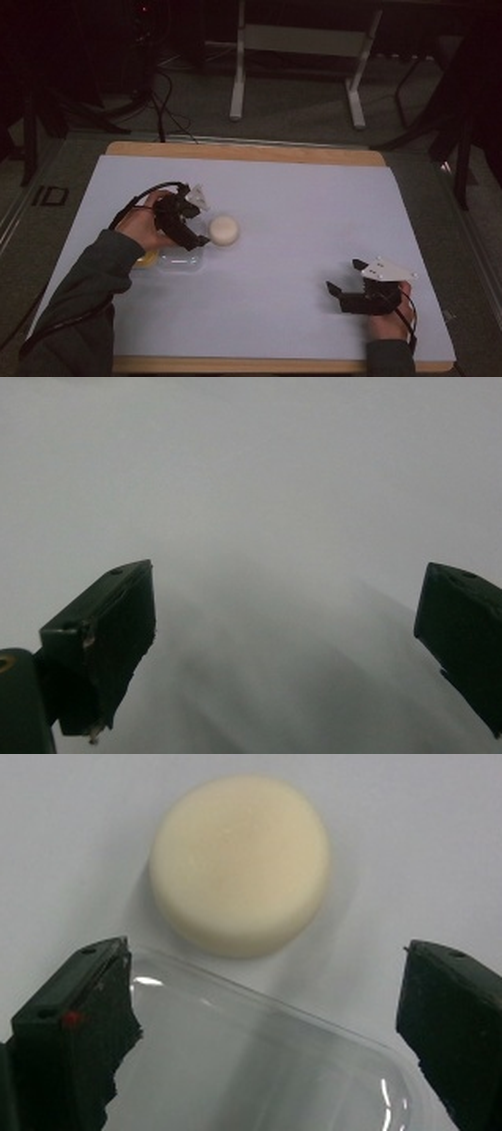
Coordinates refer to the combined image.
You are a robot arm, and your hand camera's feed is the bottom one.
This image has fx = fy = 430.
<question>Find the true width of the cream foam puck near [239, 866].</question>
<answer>6.3 cm</answer>
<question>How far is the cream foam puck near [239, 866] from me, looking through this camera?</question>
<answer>14.7 cm</answer>
